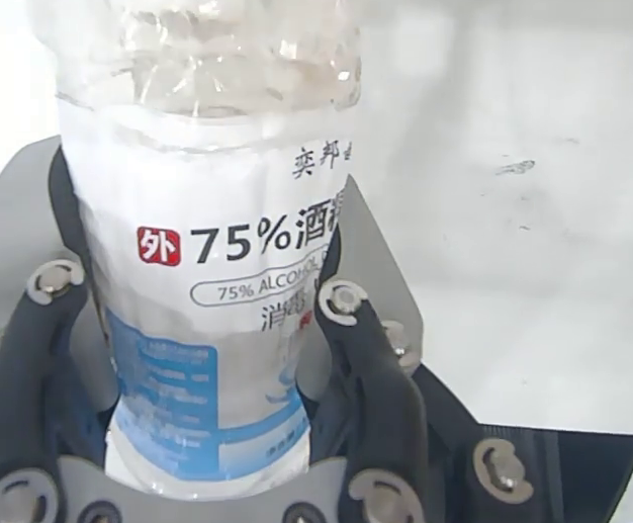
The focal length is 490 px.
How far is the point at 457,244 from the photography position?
0.22 metres

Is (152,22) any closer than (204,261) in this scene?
Yes

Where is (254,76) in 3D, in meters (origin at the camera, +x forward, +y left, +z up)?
(0.071, 0.009, 0.028)

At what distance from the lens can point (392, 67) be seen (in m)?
0.17

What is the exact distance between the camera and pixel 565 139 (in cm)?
18.7

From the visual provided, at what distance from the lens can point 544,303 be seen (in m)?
0.24

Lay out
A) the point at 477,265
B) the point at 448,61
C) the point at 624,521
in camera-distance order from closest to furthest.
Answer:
the point at 448,61 → the point at 477,265 → the point at 624,521

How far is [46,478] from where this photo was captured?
60 millimetres

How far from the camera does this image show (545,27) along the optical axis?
0.532 feet

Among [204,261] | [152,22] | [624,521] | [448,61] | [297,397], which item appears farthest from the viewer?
[624,521]

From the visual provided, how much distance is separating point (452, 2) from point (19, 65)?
161 mm

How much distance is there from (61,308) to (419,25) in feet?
0.47

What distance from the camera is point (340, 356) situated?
0.299 feet

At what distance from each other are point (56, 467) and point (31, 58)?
0.536 feet

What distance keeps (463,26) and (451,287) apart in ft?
0.37

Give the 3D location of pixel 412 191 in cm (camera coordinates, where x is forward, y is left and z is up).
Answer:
(20.1, -3.7, 2.8)

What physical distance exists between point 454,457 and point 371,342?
21 mm

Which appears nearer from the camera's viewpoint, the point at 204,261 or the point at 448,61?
the point at 204,261

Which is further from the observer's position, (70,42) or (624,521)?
(624,521)

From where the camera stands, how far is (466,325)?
0.25m

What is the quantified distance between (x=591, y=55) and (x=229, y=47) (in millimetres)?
148

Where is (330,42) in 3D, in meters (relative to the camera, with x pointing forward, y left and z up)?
(0.076, -0.003, 0.035)

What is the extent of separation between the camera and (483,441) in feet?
0.29
